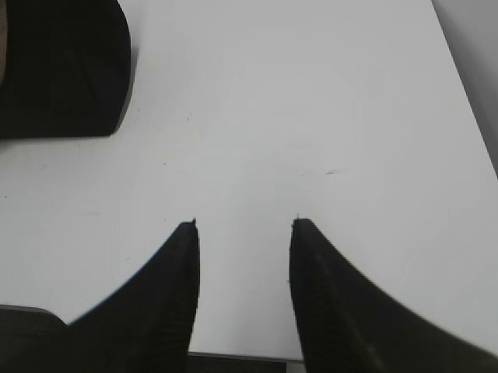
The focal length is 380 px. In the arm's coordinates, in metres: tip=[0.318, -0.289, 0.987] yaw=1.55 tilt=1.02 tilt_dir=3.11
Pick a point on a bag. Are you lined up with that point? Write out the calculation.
Bag: pixel (63, 70)
Spot straight below the gripper: (236, 364)
Error right in the picture ≈ -0.165 m
Error up in the picture ≈ 0.237 m
Picture right, in the arm's axes = (cos(yaw), sin(yaw)) = (cos(1.55), sin(1.55)) = (0.021, 1.000)
Picture up, in the arm's axes = (-sin(yaw), cos(yaw)) = (-1.000, 0.021)
Move = error right * picture right + error up * picture up = -0.165 * (0.021, 1.000) + 0.237 * (-1.000, 0.021) = (-0.240, -0.160) m
Target = tip + move = (0.318, -0.289) + (-0.240, -0.160) = (0.078, -0.449) m
Distance to move = sqrt((-0.240)^2 + (-0.160)^2) = 0.288 m
Lined up (within 0.02 m)? 0.288 >= 0.02, so no
